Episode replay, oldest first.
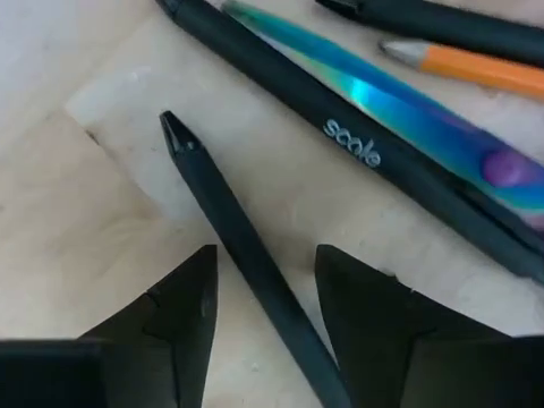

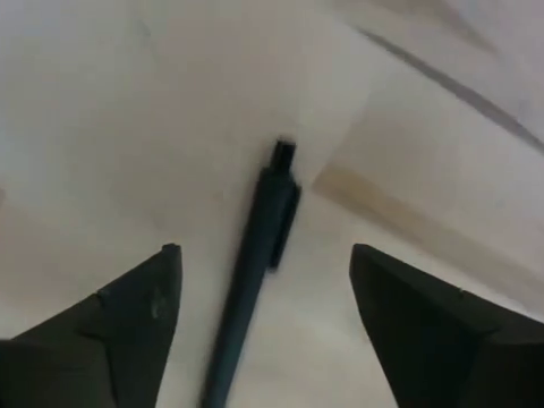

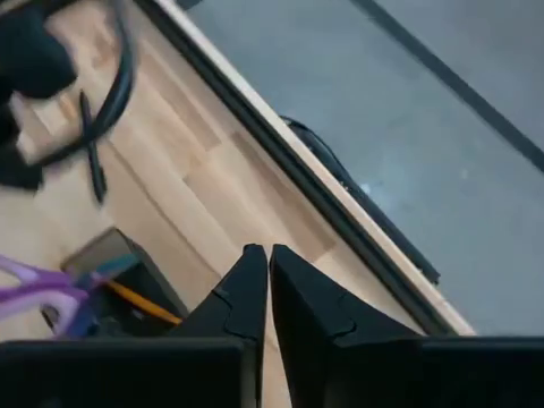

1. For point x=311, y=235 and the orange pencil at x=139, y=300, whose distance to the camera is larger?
point x=311, y=235
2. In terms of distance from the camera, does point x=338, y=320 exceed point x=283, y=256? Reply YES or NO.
NO
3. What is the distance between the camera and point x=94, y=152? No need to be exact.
41 centimetres
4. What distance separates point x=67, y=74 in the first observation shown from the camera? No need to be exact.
9 centimetres
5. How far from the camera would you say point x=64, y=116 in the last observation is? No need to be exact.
41 centimetres
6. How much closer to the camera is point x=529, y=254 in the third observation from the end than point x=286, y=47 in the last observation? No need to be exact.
139 centimetres
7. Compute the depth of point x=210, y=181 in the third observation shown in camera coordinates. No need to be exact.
41 centimetres
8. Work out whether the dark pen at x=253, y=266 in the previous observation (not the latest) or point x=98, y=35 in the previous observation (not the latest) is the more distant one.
the dark pen at x=253, y=266 in the previous observation (not the latest)
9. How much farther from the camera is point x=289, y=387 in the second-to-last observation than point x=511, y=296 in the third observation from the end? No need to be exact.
3 centimetres
